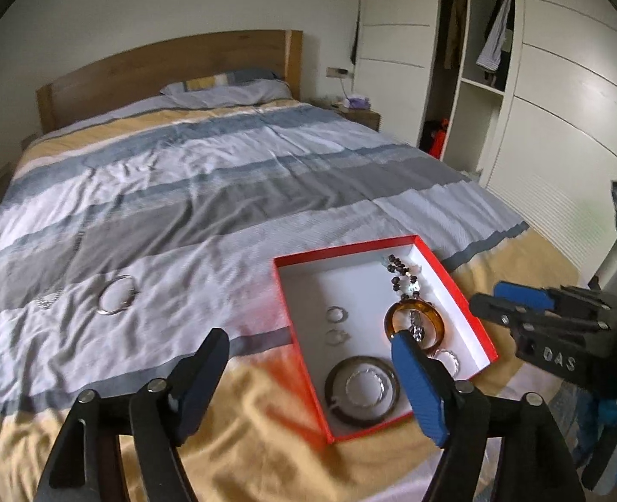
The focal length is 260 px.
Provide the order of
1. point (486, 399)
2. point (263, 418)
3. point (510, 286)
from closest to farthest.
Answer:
point (486, 399) → point (510, 286) → point (263, 418)

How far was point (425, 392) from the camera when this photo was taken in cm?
7.3

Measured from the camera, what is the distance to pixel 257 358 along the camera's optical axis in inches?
9.49

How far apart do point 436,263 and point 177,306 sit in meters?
0.33

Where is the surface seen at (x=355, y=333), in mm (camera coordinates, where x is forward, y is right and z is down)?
(279, 52, 91)

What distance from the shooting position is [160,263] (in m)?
0.34

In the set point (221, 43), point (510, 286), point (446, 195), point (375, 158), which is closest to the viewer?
point (510, 286)

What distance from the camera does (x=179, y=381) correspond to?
0.07 m

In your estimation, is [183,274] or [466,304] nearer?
[466,304]

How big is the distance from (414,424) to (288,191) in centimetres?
42.6

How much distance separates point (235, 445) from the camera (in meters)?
0.18

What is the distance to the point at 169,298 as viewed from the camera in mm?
294

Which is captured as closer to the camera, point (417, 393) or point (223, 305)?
point (417, 393)

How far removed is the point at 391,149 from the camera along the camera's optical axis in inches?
28.17

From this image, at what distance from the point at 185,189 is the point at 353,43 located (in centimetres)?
195.8

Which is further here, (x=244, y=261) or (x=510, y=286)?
(x=244, y=261)

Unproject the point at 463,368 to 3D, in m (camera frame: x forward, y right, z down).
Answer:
(0.245, 0.179, 0.133)

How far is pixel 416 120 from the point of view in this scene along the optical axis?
4.655 feet

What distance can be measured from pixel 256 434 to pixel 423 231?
383 millimetres

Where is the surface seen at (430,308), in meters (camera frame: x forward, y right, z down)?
(0.295, 0.149, 0.070)

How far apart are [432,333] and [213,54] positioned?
5.930 feet

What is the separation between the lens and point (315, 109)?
1.14 metres

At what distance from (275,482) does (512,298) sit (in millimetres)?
246
